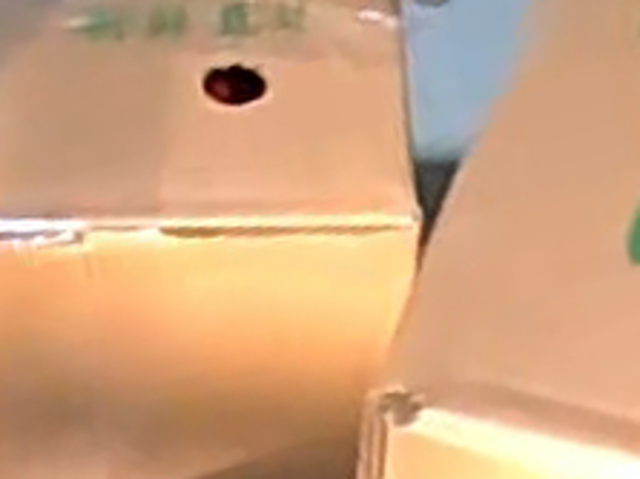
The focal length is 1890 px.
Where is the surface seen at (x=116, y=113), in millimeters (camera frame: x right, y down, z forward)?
(-58, -36, 534)

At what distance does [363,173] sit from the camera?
1.750 ft

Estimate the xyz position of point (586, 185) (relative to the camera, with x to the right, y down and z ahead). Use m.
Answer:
(0.058, -0.012, 0.421)

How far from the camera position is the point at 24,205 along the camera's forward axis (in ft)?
1.71

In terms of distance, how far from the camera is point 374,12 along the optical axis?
0.57 m

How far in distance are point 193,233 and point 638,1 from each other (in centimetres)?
13.3

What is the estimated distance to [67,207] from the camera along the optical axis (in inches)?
20.44

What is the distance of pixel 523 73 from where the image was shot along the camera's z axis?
44.3 cm

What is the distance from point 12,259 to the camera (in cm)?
51.8

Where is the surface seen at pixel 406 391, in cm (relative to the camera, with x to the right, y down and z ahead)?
(1.7, 3.1, 38.5)

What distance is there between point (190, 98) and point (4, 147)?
0.182 feet

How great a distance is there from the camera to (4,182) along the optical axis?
523 millimetres

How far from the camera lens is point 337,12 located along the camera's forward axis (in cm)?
56.8

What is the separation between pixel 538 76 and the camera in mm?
442
